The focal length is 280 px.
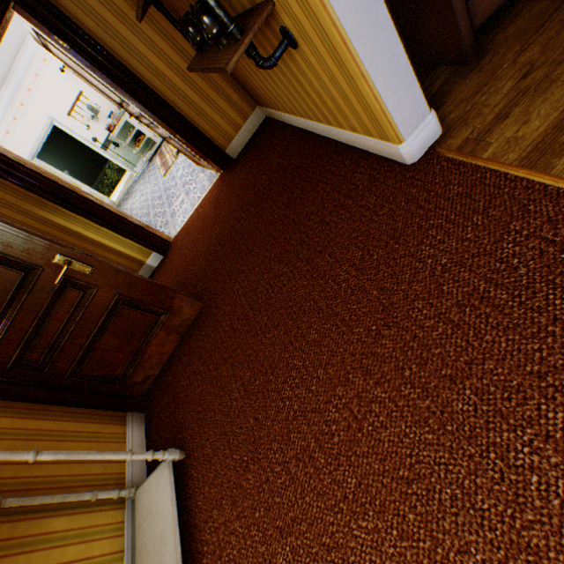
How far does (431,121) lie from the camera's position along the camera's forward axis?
5.21 ft

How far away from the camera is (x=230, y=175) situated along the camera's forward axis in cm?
362

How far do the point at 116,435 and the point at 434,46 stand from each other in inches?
146

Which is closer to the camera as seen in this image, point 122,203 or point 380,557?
point 380,557

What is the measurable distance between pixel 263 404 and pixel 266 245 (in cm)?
128

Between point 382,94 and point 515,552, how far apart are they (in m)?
1.85

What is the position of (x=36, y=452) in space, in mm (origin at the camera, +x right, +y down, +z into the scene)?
(-1291, 897, 1483)

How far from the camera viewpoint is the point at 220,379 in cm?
213

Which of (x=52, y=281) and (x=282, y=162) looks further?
(x=282, y=162)

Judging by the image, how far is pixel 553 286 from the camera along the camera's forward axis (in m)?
1.05

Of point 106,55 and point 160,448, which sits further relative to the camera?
point 106,55

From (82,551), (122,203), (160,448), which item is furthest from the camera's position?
(122,203)

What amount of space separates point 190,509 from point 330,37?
273cm

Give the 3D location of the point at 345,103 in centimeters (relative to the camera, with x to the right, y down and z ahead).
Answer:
(38, -107, 168)

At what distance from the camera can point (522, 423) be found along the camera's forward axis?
0.96 m

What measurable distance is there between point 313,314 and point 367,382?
0.54 meters

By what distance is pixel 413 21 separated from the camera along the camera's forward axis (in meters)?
1.75

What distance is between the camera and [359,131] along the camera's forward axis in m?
1.88

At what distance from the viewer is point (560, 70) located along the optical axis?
1.34 meters

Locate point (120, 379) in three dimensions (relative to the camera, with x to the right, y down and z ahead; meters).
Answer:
(-1.52, 0.92, 2.66)

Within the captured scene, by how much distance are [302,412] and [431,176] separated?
150 cm

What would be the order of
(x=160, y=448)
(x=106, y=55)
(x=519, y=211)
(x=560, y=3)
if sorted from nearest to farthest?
(x=519, y=211)
(x=560, y=3)
(x=160, y=448)
(x=106, y=55)

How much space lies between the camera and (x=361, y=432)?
51.3 inches
